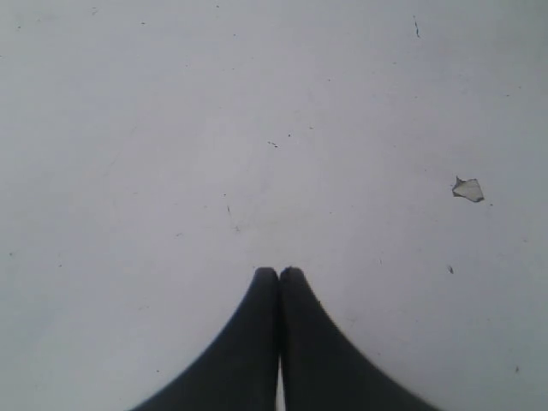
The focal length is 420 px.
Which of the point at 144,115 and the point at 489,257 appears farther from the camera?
the point at 144,115

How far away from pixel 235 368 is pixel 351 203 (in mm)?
209

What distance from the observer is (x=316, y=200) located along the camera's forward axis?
270 millimetres

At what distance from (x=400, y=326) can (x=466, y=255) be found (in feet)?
0.214

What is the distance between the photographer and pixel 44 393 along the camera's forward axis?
0.625 ft

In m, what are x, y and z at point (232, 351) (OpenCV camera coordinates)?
(-0.007, 0.030, 0.076)

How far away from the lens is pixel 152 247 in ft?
0.788

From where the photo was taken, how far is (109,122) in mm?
303

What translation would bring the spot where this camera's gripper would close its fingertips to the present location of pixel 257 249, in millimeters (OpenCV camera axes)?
(-10, 5, 124)

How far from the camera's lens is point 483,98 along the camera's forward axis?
35.0cm

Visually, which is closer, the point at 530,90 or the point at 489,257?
the point at 489,257

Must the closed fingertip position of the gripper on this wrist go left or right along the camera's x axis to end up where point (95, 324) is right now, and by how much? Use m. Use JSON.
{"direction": "left", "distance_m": 0.089}

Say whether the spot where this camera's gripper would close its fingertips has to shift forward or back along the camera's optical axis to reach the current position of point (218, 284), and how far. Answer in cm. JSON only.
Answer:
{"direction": "forward", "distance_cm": 10.8}

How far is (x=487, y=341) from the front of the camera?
0.717 feet

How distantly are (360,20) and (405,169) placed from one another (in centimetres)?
19.7

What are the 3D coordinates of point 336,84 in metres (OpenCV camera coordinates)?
(0.053, -0.085, 0.350)

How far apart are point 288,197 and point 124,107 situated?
144 mm

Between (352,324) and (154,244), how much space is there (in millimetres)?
117

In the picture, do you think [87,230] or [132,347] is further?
[87,230]

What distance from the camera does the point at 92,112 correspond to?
30.8 centimetres

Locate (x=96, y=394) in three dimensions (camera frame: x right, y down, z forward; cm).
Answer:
(-7.9, 9.4, 19.2)

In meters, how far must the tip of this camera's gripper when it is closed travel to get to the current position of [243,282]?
0.114

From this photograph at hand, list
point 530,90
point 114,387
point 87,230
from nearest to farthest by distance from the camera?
point 114,387, point 87,230, point 530,90

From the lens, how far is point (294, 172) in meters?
0.284

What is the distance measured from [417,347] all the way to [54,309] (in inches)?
7.23

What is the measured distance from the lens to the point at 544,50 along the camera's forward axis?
0.405 m

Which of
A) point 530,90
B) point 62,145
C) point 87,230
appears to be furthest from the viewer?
point 530,90
